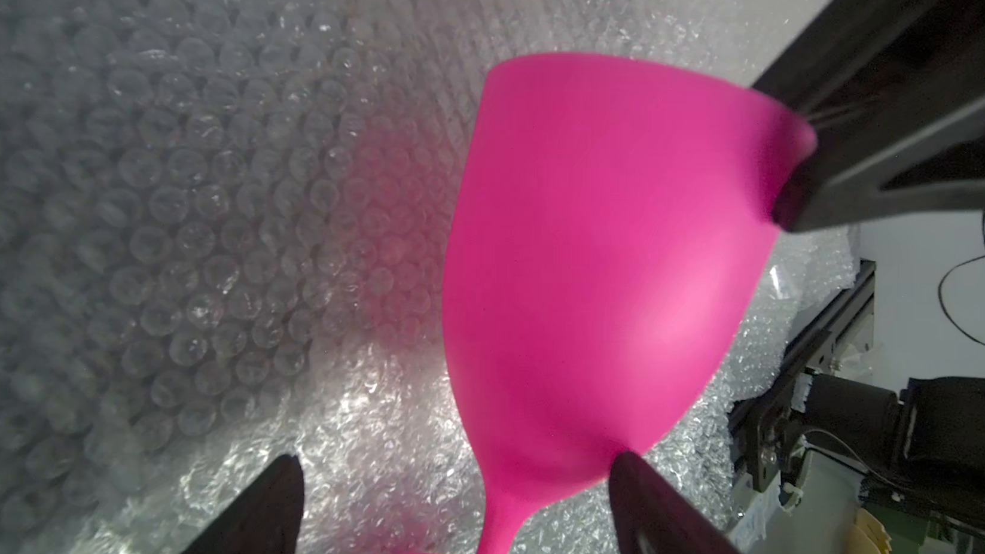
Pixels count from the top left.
What's the along-axis gap between the gripper tips and the bubble wrap tube (millimetres)? Roughly is fine. Number only. -> 53
sideways offset the bubble wrap tube vs gripper
I need it in millimetres. Roughly is fine. -> 73 left
Is moving up or moving down in the wrist cam view what aims the gripper at the bubble wrap tube? -> up
